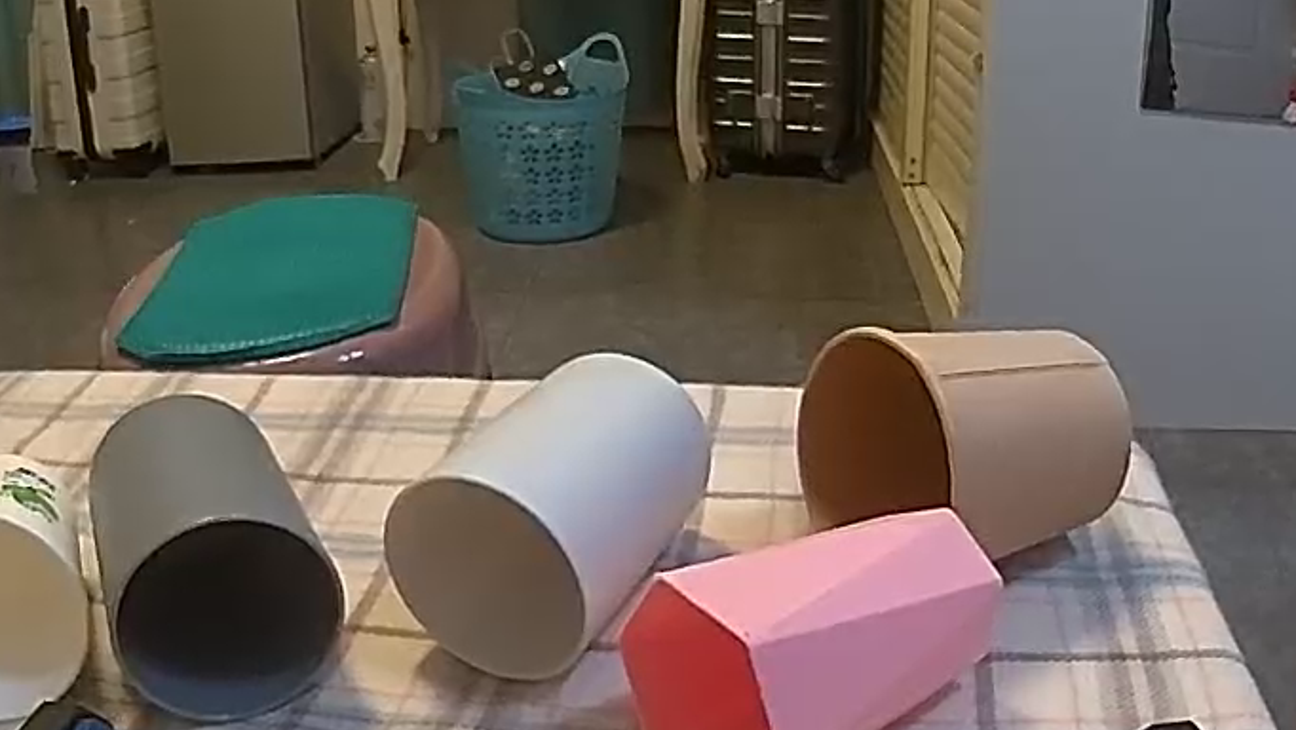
- Someone sees this photo directly on a screen. Which half, left or right, should they look at to find the brown cup at pixel (977, 436)?
[a] right
[b] left
- a
- Looking from the camera, on which side of the pink faceted cup at pixel (816, 645) would you fail to find the plain white cup at pixel (550, 512), right or left?
[a] left
[b] right
- b
- Starting at the middle of the photo, does the path to the brown cup at pixel (977, 436) head towards or away from the right border?
[a] towards
[b] away from
- a
- If this photo were flipped left-to-right, would the pink faceted cup at pixel (816, 645) be to the left or right of the plain white cup at pixel (550, 512)?
[a] left
[b] right
- a
